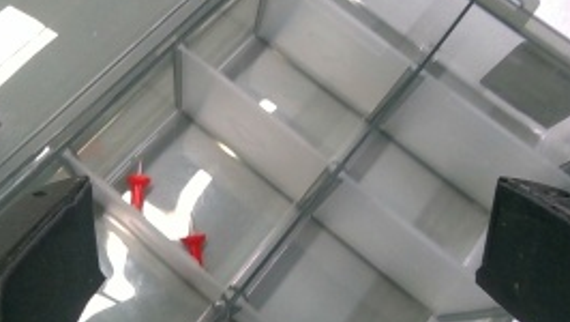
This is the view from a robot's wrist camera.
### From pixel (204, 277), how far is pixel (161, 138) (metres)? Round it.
0.07 metres

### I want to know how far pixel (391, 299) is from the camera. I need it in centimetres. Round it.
17 centimetres

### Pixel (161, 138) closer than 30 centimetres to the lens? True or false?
True

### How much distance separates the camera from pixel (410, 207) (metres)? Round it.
0.19 metres

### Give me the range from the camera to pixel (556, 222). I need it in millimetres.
79 millimetres

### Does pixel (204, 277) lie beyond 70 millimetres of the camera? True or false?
True

